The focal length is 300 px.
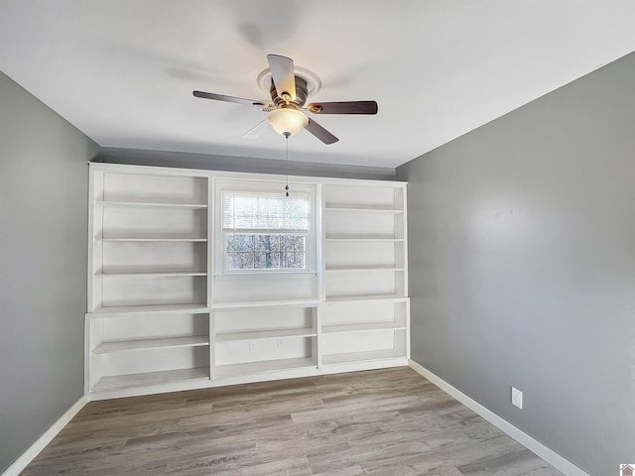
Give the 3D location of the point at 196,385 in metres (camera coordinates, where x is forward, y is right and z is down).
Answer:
(3.07, -1.24, 1.52)

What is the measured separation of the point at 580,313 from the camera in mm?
1841

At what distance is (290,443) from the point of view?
222 centimetres

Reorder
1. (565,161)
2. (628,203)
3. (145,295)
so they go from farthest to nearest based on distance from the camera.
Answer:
(145,295)
(565,161)
(628,203)

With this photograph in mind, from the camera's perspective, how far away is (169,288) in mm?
3246

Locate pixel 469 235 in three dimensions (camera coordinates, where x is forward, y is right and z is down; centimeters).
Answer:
(274, 140, -2)

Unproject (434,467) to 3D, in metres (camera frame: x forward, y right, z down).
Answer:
(1.98, 0.77, 1.52)

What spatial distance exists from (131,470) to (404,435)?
6.31ft

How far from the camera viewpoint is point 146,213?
321 centimetres

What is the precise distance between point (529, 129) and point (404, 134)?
0.97 metres

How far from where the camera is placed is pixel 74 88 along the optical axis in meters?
1.95

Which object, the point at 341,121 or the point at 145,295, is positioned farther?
the point at 145,295

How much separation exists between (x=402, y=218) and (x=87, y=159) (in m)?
3.42

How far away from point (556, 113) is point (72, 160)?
373 centimetres

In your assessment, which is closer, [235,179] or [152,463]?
[152,463]

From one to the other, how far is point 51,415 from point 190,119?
2504mm

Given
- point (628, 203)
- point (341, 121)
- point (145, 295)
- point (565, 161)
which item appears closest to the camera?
point (628, 203)

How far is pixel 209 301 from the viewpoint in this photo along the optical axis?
10.2 ft

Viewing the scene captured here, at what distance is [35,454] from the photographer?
6.73 ft

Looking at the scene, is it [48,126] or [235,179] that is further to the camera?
[235,179]

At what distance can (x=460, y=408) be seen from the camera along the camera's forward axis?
270cm

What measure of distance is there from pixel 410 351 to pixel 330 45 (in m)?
3.36

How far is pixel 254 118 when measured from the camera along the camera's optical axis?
8.00 feet
